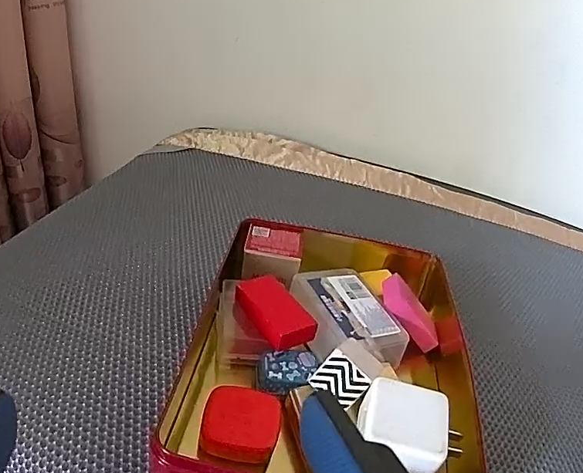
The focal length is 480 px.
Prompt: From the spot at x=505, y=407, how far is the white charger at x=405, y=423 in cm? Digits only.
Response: 14.7

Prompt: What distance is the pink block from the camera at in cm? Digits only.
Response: 36.6

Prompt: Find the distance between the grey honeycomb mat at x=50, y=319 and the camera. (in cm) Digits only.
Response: 34.1

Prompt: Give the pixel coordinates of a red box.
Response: x=276, y=307

